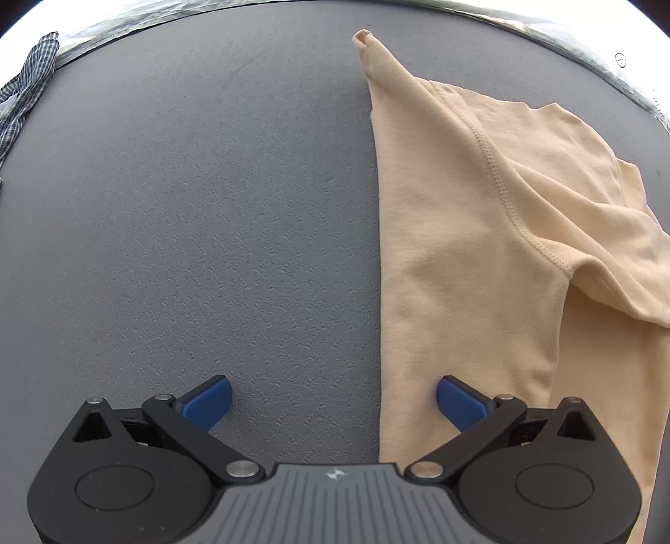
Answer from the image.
which farther the surface at 291,66 vs the surface at 434,99 - the surface at 291,66
the beige T-shirt at 481,234 depth value - 0.144 metres
the surface at 397,204 depth from viewpoint - 0.155 metres
the surface at 82,398 camera depth - 0.134 metres
distance camera to the surface at 591,239 - 0.144 metres
